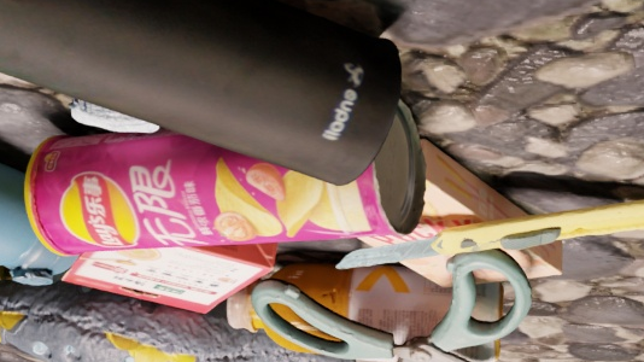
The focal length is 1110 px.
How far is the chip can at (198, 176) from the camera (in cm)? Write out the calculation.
Edges: (26, 204), (422, 168)
Actual span across the view ≈ 21.3 cm
Span in pixels = √((422 - 26)² + (204 - 168)²) = 398 px
Depth = focal length × actual span / span in pixels = 1110 × 21.3 / 398 = 59.4 cm
